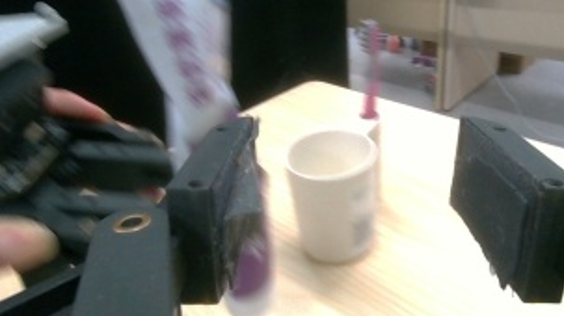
1. In the real world, how wide is the cup @ <332, 155>?
approximately 6.8 cm
2. Please tell me the depth of the cup @ <332, 155> as seen from the camera.
approximately 37.5 cm
3. Longest side of the cup @ <332, 155> — how long?
approximately 11.3 cm
